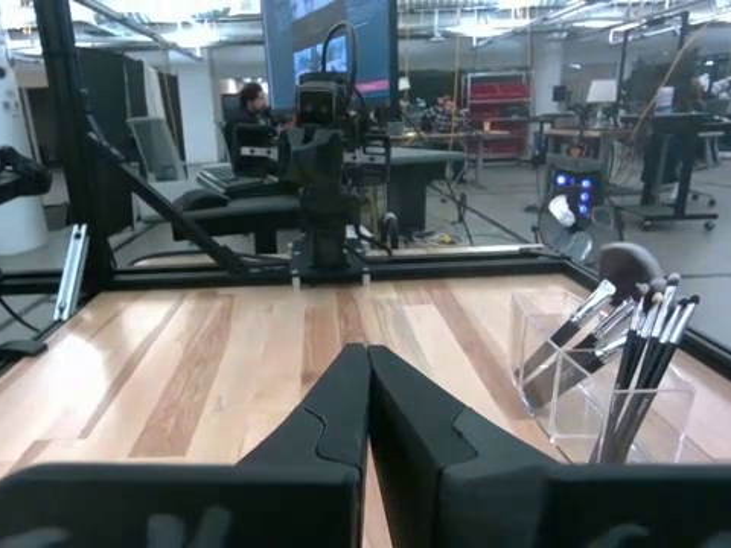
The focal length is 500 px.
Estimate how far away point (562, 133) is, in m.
3.927
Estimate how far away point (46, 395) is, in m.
0.473
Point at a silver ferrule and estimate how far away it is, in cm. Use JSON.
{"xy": [599, 297], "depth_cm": 42.0}
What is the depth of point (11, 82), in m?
3.424
